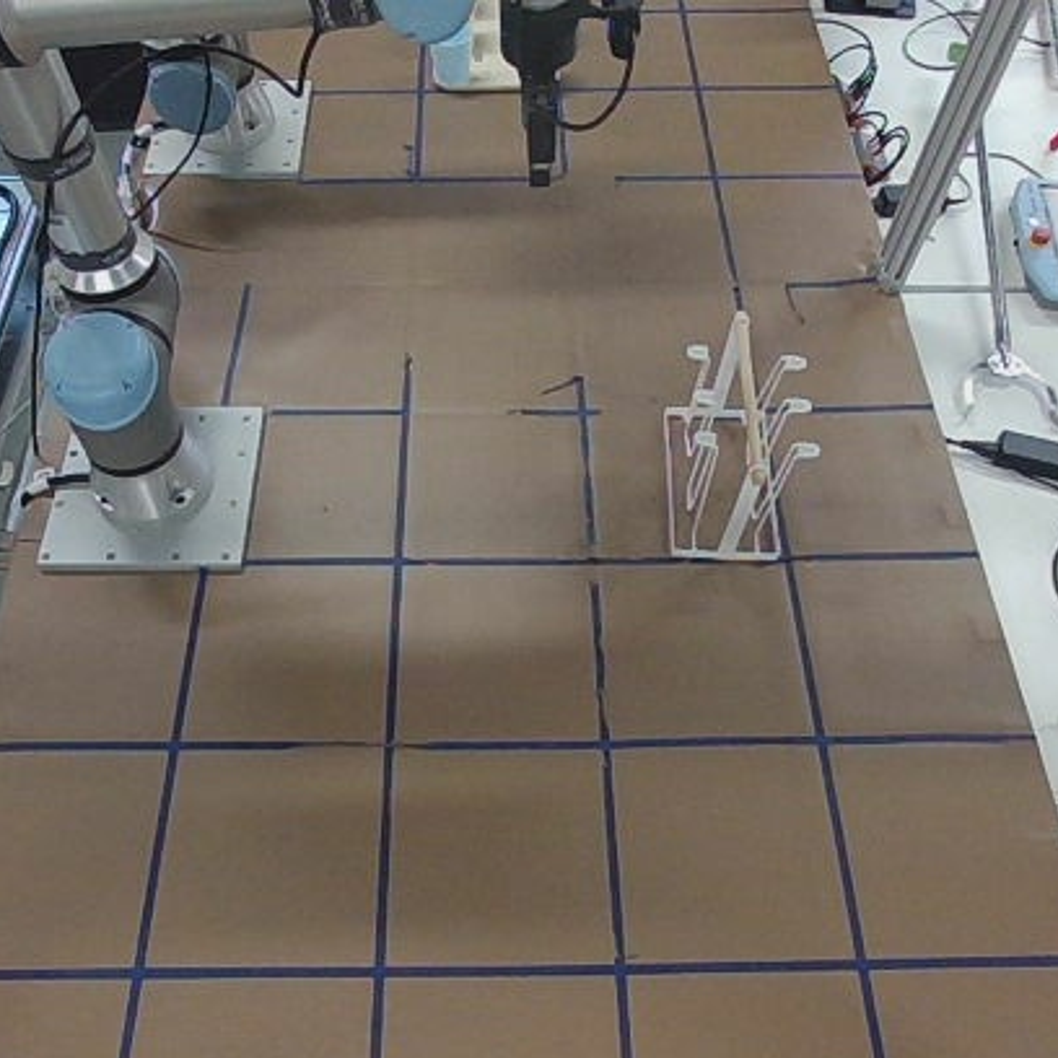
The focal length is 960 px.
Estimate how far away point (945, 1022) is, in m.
0.914
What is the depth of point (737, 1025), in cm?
92.0
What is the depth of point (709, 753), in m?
1.055
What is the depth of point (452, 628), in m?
1.137
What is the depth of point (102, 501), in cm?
118.8
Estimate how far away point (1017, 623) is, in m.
1.214
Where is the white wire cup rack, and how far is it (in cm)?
(724, 475), 123.4 cm
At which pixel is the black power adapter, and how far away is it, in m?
(1022, 449), 1.334 m
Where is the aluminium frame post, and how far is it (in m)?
(986, 58), 1.107 m
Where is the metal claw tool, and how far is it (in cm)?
(1002, 364), 140.9 cm
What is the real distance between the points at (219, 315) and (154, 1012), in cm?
94.2
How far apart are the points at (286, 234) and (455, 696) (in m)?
0.823
